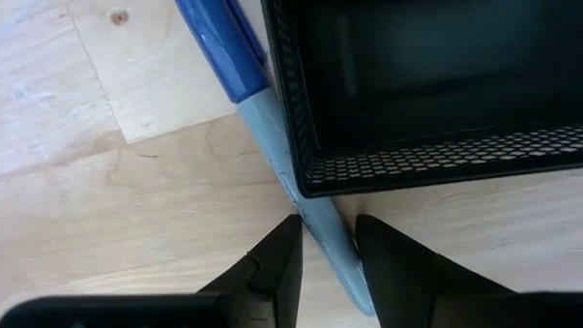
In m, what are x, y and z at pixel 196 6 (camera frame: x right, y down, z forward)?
(-0.026, -0.043, 0.087)

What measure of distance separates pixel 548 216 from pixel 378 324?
71 mm

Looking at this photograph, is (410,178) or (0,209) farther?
(0,209)

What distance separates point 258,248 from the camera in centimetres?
7.8

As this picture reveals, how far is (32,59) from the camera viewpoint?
105 mm

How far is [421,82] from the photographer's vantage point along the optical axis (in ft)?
0.306

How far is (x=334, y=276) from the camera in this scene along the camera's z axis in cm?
11.5

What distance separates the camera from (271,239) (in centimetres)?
8.3

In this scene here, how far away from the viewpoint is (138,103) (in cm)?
10.5

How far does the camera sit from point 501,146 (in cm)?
8.3

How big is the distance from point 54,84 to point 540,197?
0.166m

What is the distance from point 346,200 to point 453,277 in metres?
0.049

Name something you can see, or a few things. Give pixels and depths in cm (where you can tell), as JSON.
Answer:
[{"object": "black mesh organizer", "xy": [423, 89]}, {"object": "blue pen", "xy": [221, 41], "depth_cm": 8.8}]

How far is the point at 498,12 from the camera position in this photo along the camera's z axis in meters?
0.086

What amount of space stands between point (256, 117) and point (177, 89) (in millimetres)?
29

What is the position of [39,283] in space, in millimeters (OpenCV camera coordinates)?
(-104, 49, 130)

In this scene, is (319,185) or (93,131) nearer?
(319,185)

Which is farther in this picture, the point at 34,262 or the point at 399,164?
the point at 34,262
